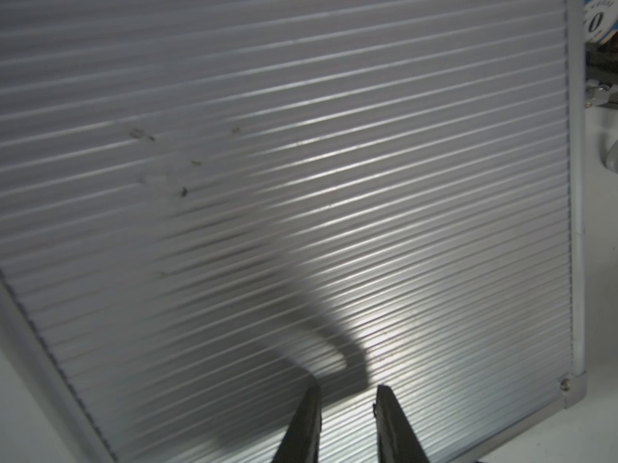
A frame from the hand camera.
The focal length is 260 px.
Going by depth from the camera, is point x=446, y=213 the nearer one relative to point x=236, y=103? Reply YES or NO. NO
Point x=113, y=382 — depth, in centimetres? 7.7 cm, roughly.
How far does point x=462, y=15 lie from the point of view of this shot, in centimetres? Roughly 7.9 cm.
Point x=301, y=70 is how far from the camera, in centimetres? Around 7.2 cm.
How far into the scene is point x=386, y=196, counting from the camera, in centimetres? It's roughly 8.5 cm from the lens.
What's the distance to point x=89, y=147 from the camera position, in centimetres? 6.5 cm.
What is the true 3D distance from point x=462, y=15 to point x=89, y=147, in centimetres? Best guess: 11.0 cm.
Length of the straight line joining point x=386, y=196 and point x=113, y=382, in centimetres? 9.7 cm or so.
